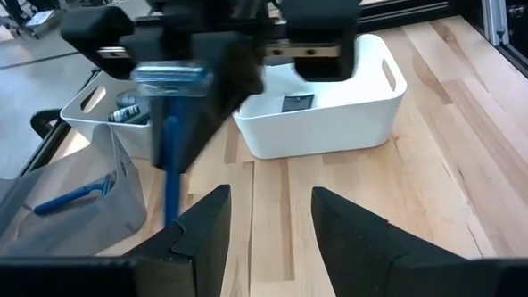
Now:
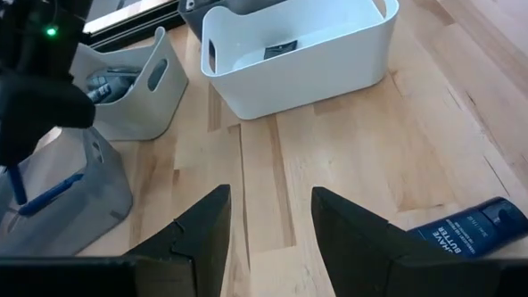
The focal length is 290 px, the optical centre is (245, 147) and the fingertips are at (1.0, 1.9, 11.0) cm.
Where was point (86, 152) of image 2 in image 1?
[109, 164]
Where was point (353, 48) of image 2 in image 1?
[365, 115]
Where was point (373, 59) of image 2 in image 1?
[380, 125]
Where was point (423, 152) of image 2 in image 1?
[415, 213]
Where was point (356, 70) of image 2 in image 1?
[363, 131]
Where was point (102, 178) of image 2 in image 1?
[120, 190]
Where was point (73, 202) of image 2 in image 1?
[88, 208]
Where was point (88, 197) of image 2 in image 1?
[103, 206]
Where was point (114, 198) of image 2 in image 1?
[129, 210]
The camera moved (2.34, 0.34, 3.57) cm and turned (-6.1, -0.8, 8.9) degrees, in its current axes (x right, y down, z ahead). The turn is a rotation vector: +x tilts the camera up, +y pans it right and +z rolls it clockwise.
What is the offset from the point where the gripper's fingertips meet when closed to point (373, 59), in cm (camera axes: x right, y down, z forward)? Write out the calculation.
Match in image 1: (380, 125)
Lens distortion: small
Corrected for the turn = (380, 125) rotated by (6.1, 0.8, -8.9) degrees = (380, 72)
Disparity in y = 72 - 59 = 13 px
Pixels from centre = 72 - 147 = -75 px
Depth = (focal length · move down - pixels from centre · move ahead) / disparity = (290 · 0.34 - (-75) · 3.57) / 13 = (98.6 - (-267.75)) / 13 = 366.35 / 13 = 28.2 cm
Right of the camera ≈ 12.6 cm
Down from the camera ≈ -8.6 cm
Offset = (right, down, depth) - fingertips = (12.6, -8.6, 28.2) - (1.0, 1.9, 11.0) = (11.6, -10.5, 17.2) cm
Between the fingers? no
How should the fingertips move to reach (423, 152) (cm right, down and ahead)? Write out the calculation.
Match in image 1: (415, 213)
Lens distortion: small
Corrected for the turn = (415, 213) rotated by (6.1, 0.8, -8.9) degrees = (424, 155)
Disparity in y = 155 - 152 = 3 px, too small to triangulate
Depth ≈ 25.5 cm
Right of the camera ≈ 15.8 cm
Down from the camera ≈ 0.5 cm
Offset = (right, down, depth) - fingertips = (15.8, 0.5, 25.5) - (1.0, 1.9, 11.0) = (14.8, -1.4, 14.5) cm
Between the fingers? no
